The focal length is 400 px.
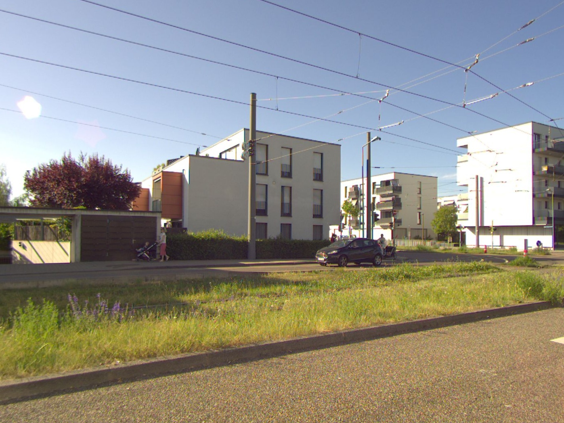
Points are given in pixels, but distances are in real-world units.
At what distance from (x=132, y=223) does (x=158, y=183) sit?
29.2 feet

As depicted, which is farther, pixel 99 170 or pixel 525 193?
pixel 525 193

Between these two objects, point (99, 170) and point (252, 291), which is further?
point (99, 170)

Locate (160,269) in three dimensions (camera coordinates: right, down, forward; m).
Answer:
(-4.71, 2.16, 15.03)

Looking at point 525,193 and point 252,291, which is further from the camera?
point 525,193

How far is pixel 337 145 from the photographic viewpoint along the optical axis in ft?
113

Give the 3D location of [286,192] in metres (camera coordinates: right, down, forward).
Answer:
(0.33, -1.40, 31.52)

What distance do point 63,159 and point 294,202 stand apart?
16922 mm

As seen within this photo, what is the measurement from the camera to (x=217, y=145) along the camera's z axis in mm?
33228

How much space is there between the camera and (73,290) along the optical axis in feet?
29.7

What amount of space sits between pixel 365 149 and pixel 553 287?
2611 cm

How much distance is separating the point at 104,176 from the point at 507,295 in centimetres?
2618

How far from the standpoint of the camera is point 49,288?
955 centimetres

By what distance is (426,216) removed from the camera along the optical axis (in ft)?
266

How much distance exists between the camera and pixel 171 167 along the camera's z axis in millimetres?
29717

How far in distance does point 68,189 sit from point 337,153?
2109 cm

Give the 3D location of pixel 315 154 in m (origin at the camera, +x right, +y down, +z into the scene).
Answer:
(2.68, -4.53, 33.37)

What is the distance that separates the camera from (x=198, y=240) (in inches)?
895

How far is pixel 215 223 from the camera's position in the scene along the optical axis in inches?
1087

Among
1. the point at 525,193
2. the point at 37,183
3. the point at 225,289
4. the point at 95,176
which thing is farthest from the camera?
the point at 525,193

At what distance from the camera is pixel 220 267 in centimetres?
1661

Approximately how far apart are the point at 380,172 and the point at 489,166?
2225 centimetres

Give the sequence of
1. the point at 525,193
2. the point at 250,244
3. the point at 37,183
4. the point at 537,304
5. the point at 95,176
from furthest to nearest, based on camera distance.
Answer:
1. the point at 525,193
2. the point at 37,183
3. the point at 95,176
4. the point at 250,244
5. the point at 537,304
